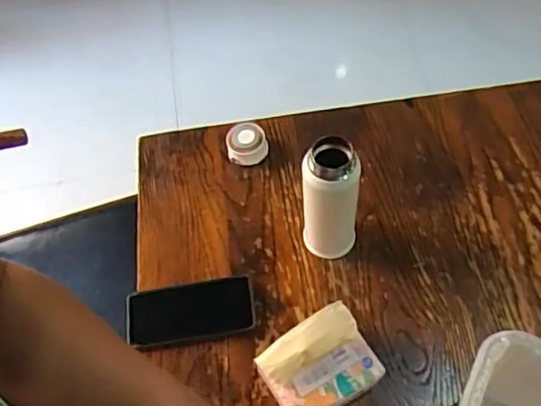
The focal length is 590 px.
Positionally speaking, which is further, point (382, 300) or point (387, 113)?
point (387, 113)

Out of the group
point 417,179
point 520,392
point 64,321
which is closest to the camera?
point 64,321

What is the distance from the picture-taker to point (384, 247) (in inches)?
31.64

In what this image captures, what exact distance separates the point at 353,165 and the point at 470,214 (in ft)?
0.81

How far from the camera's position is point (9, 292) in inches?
17.73

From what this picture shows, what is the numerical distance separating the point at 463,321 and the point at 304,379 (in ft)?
0.74

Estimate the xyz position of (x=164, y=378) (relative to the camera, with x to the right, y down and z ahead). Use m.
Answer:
(-0.079, 0.131, 0.443)

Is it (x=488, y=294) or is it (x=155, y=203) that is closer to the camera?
(x=488, y=294)

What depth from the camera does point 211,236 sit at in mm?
828

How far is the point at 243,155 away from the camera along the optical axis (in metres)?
0.86

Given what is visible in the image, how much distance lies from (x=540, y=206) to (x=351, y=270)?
28.2 centimetres

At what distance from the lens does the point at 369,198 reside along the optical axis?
2.756 feet

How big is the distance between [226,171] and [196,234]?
0.352ft

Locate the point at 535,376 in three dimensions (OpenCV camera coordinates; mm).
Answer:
(262, 171, 582)

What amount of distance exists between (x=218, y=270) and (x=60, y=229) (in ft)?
1.66

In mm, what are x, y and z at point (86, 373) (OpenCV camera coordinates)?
(-137, 127, 442)

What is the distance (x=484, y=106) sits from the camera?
0.90m

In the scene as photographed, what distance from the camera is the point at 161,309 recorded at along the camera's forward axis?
77.1 cm

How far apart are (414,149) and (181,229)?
358mm

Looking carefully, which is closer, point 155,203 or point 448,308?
point 448,308

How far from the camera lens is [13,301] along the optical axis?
447 mm

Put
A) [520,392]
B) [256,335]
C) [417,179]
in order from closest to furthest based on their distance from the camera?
[520,392] → [256,335] → [417,179]

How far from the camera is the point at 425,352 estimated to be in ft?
2.37
